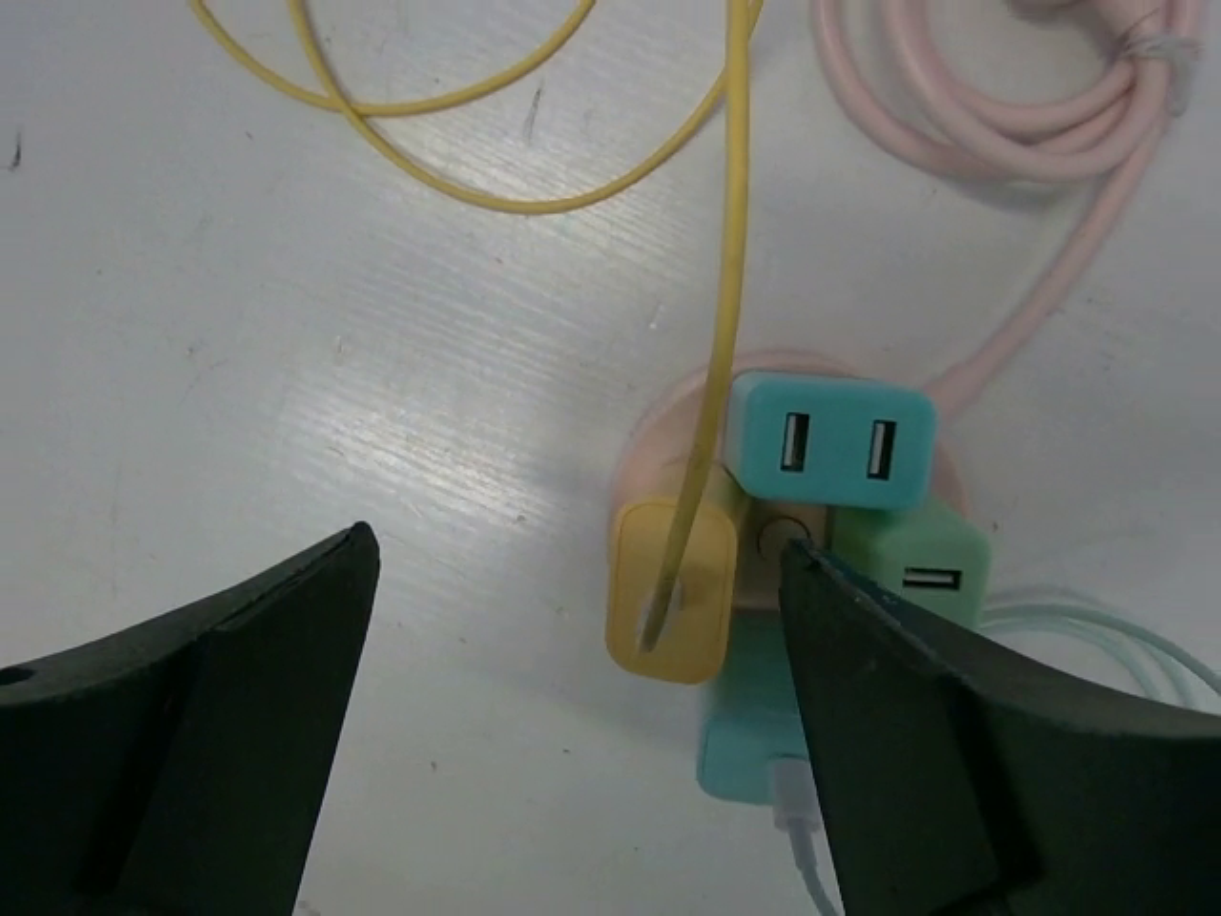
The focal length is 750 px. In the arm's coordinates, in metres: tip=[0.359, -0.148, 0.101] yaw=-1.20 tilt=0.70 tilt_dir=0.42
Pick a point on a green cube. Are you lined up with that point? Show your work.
Green cube: pixel (926, 554)
Going straight down, the gripper lands at: (601, 469)
Error right in the image ≈ 0.073 m
Error up in the image ≈ -0.003 m
Image right, in the arm's axes = (cos(yaw), sin(yaw)) = (cos(-1.20), sin(-1.20)) = (0.362, -0.932)
Image up, in the arm's axes = (-sin(yaw), cos(yaw)) = (0.932, 0.362)
Move = error right · image right + error up · image up = 0.073 · (0.362, -0.932) + (-0.003) · (0.932, 0.362) = (0.024, -0.069) m
New position = tip + move = (0.359, -0.148) + (0.024, -0.069) = (0.383, -0.217) m
Length of the move = √(0.024² + (-0.069)²) = 0.073 m
Lined up (within 0.02 m)? 0.073 ≥ 0.02, so no
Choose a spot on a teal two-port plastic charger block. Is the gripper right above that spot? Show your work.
Teal two-port plastic charger block: pixel (752, 716)
Going straight down, the gripper lands at: (601, 469)
Error right in the image ≈ 0.039 m
Error up in the image ≈ -0.045 m
Image right, in the arm's axes = (cos(yaw), sin(yaw)) = (cos(-1.20), sin(-1.20)) = (0.362, -0.932)
Image up, in the arm's axes = (-sin(yaw), cos(yaw)) = (0.932, 0.362)
Move = error right · image right + error up · image up = 0.039 · (0.362, -0.932) + (-0.045) · (0.932, 0.362) = (-0.028, -0.053) m
New position = tip + move = (0.359, -0.148) + (-0.028, -0.053) = (0.331, -0.201) m
Length of the move = √((-0.028)² + (-0.053)²) = 0.060 m
Lined up (within 0.02 m)? 0.060 ≥ 0.02, so no
